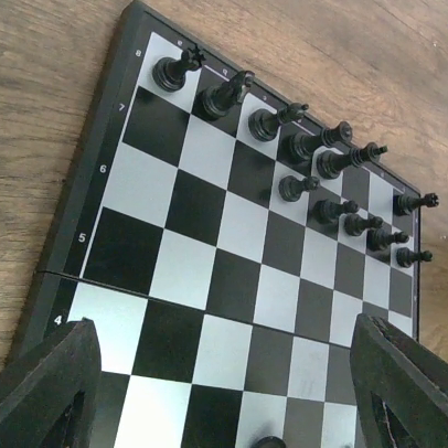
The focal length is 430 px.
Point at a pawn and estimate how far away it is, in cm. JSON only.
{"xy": [291, 188], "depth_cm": 25.7}
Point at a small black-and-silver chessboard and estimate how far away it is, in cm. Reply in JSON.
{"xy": [223, 299], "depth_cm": 21.7}
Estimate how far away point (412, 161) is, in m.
0.404
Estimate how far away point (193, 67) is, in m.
0.203
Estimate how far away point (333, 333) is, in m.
0.264
